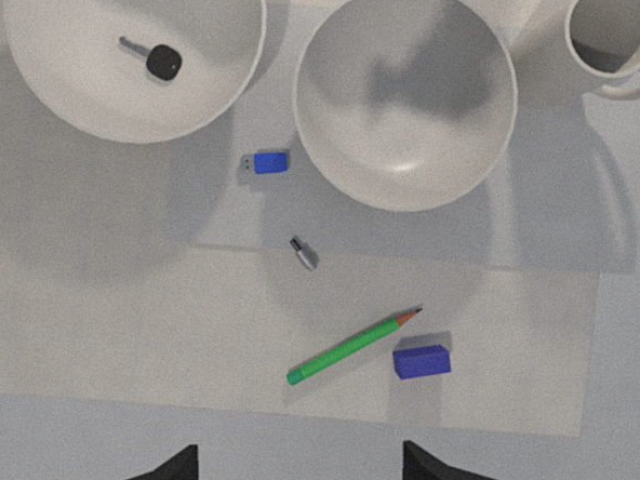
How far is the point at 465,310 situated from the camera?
453 mm

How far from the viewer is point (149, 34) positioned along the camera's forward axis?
16.45 inches

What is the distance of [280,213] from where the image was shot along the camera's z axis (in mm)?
435

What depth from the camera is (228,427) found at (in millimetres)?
1077

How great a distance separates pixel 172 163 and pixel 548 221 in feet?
1.098

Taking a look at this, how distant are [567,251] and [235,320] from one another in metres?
0.302

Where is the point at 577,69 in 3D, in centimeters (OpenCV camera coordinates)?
(17.9, -11.9, 35.2)

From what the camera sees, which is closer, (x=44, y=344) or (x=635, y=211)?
(x=44, y=344)

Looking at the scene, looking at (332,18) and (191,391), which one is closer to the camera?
(332,18)

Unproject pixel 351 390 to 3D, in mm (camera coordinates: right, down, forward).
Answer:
(28, 134, 449)

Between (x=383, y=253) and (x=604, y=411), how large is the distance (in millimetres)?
976

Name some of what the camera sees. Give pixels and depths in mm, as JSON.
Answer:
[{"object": "key", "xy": [158, 60], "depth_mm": 416}, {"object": "block", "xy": [422, 361], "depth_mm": 424}, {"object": "bowl", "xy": [404, 96], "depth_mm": 435}, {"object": "mug", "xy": [599, 38], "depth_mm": 404}, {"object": "plug", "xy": [304, 255], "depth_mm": 428}, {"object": "marker", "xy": [348, 348], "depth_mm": 436}]

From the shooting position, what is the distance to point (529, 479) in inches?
44.43

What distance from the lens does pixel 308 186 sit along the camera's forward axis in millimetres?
436

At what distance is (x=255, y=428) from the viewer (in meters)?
1.081

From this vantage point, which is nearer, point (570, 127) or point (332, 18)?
point (332, 18)

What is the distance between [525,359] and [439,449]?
0.745m

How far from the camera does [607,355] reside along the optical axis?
113.0 centimetres
